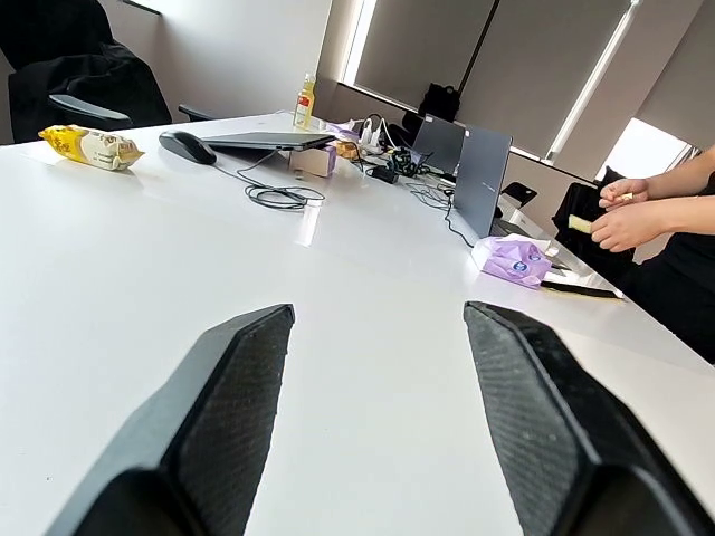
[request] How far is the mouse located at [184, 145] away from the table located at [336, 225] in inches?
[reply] around 11.8 inches
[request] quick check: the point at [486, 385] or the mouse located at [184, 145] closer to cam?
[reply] the point at [486, 385]
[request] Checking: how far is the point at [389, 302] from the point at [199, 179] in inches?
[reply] around 14.8 inches
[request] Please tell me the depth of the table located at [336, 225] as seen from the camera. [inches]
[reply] around 22.9 inches
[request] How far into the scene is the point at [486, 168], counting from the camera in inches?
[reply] around 30.9 inches
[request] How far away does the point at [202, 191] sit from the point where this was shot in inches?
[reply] around 19.9 inches
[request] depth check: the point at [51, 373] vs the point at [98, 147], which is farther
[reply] the point at [98, 147]
